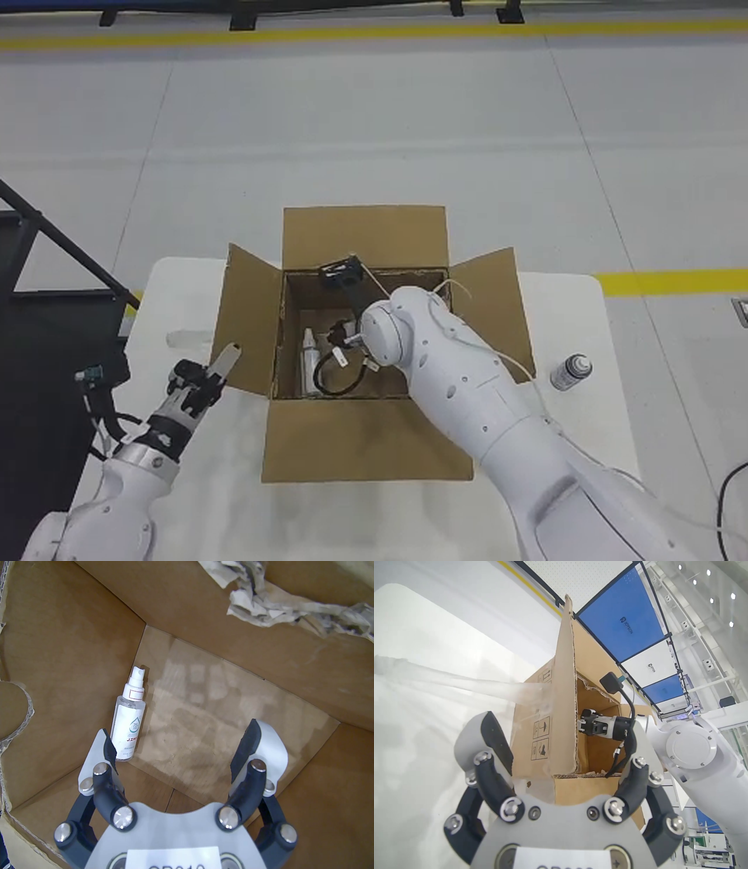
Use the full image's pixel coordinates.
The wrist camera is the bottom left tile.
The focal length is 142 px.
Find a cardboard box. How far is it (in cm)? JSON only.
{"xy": [73, 647], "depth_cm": 11.3}
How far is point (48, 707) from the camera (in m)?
0.118
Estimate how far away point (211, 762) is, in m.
0.216
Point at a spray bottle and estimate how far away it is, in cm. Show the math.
Pixel: (129, 719)
Edge pixels: (114, 710), (143, 716)
Size in pixels = sqrt((143 - 114)^2 + (716 - 710)^2) = 30 px
True size: about 4.0 cm
Distance = focal length * true size / size in pixels = 142 * 4.0 / 30 = 18.9 cm
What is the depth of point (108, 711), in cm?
20.3
